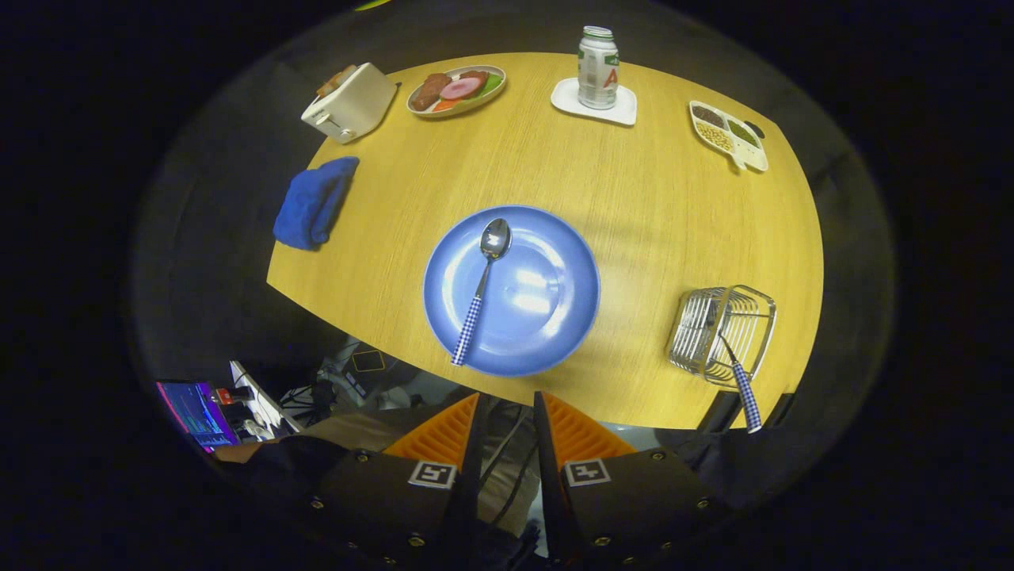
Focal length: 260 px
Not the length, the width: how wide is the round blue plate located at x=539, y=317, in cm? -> Around 20.1 cm
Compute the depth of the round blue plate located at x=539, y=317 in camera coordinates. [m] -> Around 0.295 m
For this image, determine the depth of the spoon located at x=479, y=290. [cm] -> Around 30.2 cm
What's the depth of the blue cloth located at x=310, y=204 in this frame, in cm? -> Around 32.6 cm
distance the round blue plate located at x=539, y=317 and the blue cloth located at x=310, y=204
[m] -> Around 0.442 m
